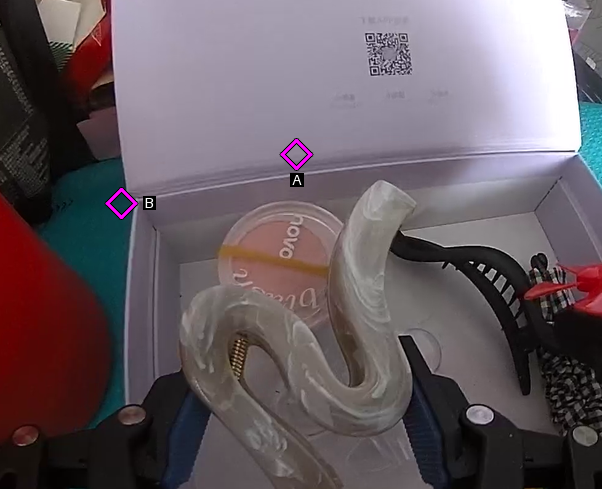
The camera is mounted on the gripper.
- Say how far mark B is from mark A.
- approx. 130 mm
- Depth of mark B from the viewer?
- approx. 213 mm
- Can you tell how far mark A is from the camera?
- approx. 144 mm
